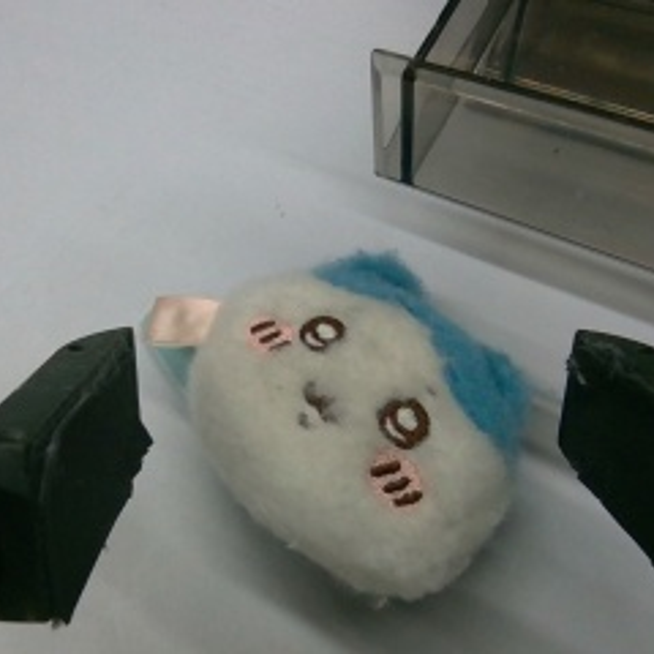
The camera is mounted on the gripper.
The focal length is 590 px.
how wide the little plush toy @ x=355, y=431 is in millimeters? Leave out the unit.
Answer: 63
